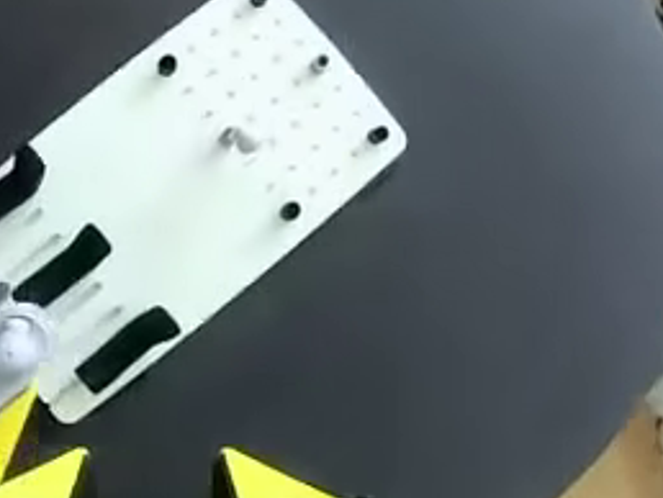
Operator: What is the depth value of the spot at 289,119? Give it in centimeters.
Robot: Approximately 34.7 centimeters
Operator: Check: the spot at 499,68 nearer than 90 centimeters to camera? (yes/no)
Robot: Yes
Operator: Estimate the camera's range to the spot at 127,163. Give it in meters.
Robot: Approximately 0.315 meters
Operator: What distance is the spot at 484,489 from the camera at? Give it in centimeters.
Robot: Approximately 40.9 centimeters
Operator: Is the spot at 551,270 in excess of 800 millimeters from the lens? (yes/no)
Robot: No
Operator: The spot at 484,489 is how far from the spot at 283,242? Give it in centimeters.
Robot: Approximately 26.5 centimeters
